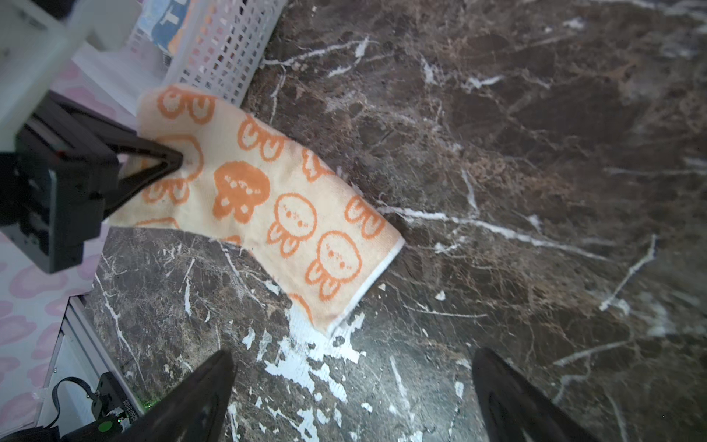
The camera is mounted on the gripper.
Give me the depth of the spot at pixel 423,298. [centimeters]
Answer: roughly 21.6 centimeters
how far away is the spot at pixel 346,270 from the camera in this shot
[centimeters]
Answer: roughly 23.2 centimeters
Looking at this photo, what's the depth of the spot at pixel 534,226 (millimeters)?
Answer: roughly 187 millimeters
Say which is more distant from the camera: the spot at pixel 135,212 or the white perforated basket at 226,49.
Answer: the white perforated basket at 226,49
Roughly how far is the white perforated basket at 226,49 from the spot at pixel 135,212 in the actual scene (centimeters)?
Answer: roughly 19.3 centimeters
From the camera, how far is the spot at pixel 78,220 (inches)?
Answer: roughly 5.0 inches
